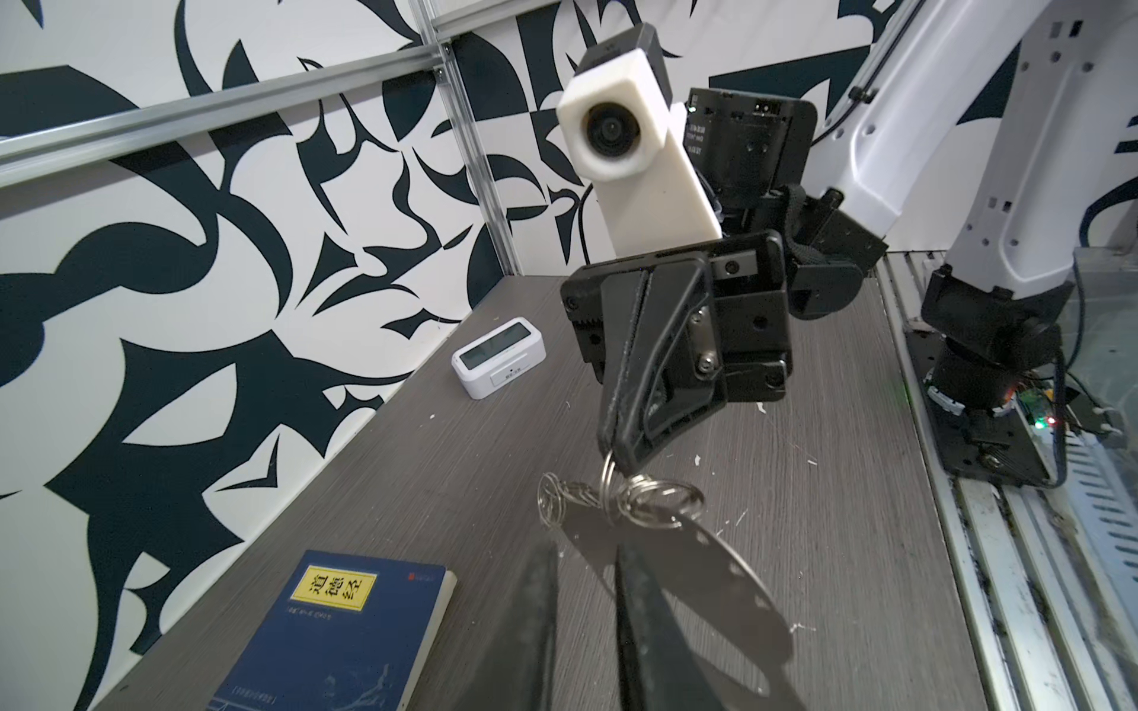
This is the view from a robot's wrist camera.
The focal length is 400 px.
If the hand sits mid-frame, which side of it, left or right, has less room to spare because of the book?

Left

Towing the book and the white digital clock away from the lens together, is the book the trailing one?

Yes

Would cropping away the right half of the photo leave the book in it?

Yes

